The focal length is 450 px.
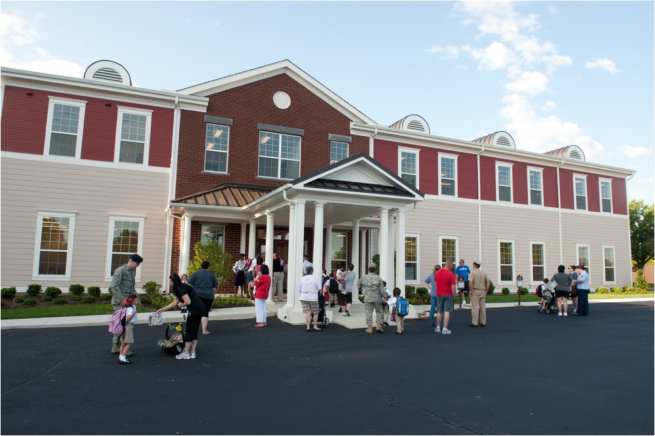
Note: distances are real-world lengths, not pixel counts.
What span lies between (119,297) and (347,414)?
4.83 meters

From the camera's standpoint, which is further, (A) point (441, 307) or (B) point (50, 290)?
(B) point (50, 290)

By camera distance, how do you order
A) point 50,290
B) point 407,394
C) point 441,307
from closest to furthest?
point 407,394 < point 441,307 < point 50,290

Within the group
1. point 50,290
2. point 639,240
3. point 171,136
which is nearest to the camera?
point 50,290

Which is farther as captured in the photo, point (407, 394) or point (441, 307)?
point (441, 307)

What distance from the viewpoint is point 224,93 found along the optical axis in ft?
59.7

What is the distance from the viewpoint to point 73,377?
21.6ft

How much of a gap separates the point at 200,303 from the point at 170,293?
29.1 ft

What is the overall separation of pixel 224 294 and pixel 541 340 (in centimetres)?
1123

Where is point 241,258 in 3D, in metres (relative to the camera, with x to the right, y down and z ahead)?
(-2.84, 1.34, 14.70)

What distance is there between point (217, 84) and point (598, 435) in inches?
667

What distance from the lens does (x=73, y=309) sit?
12625mm

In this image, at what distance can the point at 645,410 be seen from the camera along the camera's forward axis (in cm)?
541

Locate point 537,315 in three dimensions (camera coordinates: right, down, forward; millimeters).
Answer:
(7086, 3272, 15055)

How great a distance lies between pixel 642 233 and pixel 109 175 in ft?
140

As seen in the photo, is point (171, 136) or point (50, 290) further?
point (171, 136)

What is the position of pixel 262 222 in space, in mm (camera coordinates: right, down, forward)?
(-2589, 182, 17719)

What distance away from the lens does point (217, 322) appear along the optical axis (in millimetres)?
11891

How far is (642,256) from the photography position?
39.8 metres

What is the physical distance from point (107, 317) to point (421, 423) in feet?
32.6

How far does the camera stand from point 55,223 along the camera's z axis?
15.6 metres

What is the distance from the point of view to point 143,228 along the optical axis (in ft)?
54.2

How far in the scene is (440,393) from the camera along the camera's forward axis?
6.02 m
